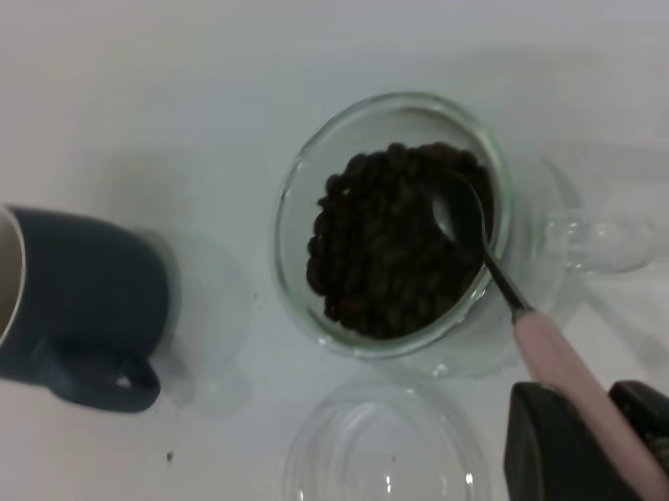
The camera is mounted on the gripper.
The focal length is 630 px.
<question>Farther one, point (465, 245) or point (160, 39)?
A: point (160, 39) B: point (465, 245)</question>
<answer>A: point (160, 39)</answer>
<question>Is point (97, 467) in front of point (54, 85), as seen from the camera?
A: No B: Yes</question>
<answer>B: Yes</answer>
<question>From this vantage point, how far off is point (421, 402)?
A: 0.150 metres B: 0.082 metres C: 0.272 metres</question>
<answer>C: 0.272 metres</answer>
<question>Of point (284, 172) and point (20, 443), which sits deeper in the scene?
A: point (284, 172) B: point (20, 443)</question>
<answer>B: point (20, 443)</answer>
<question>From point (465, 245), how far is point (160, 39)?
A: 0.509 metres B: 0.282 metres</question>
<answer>B: 0.282 metres</answer>
